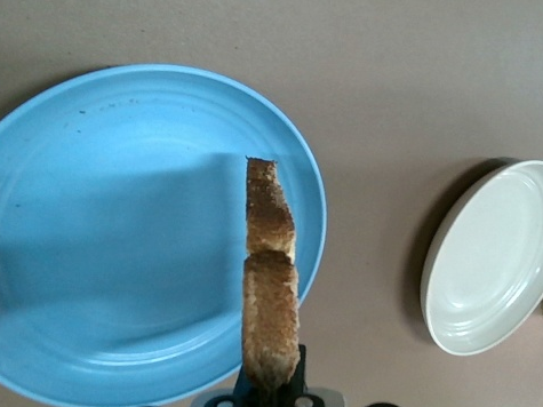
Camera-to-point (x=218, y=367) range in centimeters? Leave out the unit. 28.4
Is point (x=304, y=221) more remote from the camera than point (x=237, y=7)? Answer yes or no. Yes.
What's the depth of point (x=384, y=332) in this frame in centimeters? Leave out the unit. 39.0
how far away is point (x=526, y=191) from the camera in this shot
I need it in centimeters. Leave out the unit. 40.6
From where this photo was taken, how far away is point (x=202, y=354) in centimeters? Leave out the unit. 28.3
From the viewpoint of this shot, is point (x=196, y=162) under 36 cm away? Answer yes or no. Yes.
